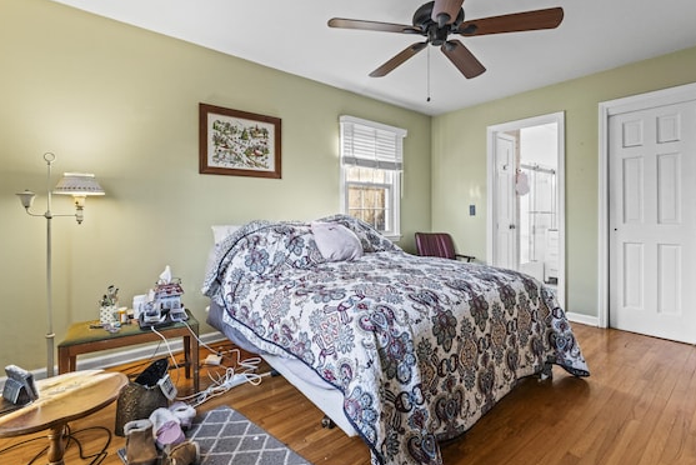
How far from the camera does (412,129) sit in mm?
4822

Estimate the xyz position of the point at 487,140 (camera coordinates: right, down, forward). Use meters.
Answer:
(1.71, -1.12, 4.41)

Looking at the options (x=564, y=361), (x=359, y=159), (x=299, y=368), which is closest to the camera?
(x=299, y=368)

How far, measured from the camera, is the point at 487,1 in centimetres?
236

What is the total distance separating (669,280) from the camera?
10.3ft

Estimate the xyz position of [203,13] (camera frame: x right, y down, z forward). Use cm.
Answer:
(-101, -153, 260)

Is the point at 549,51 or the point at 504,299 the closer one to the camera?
the point at 504,299

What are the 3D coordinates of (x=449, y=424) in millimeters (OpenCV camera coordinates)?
(456, 858, 1649)

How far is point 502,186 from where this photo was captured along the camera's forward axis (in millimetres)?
4635

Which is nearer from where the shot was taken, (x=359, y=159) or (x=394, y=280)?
(x=394, y=280)

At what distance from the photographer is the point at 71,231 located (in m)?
2.61

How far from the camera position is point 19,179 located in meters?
2.44

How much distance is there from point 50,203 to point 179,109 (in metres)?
1.12

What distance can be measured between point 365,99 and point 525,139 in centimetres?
289

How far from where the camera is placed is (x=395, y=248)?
343 centimetres

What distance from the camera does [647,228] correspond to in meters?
3.24

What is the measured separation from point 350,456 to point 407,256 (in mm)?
1632

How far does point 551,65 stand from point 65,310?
440 centimetres

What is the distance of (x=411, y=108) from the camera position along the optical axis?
471 cm

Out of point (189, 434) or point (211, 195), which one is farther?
point (211, 195)

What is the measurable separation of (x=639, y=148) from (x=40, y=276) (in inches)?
192

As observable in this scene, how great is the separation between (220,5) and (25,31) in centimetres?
122

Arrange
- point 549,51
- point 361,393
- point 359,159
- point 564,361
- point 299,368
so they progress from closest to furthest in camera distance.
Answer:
point 361,393 → point 299,368 → point 564,361 → point 549,51 → point 359,159
